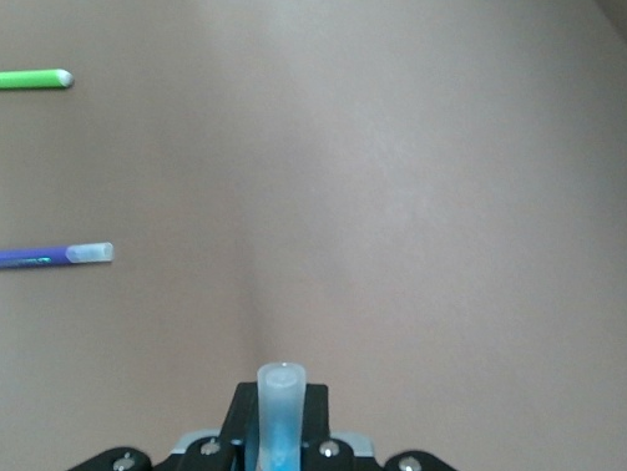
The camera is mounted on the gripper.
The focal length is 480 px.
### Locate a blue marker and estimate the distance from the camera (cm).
(x=279, y=439), 14.7 centimeters

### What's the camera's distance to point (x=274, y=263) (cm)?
37.0 centimeters from the camera.

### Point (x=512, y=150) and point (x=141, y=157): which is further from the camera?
My answer is point (x=141, y=157).

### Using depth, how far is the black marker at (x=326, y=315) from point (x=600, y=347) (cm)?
I can't spot any black marker.

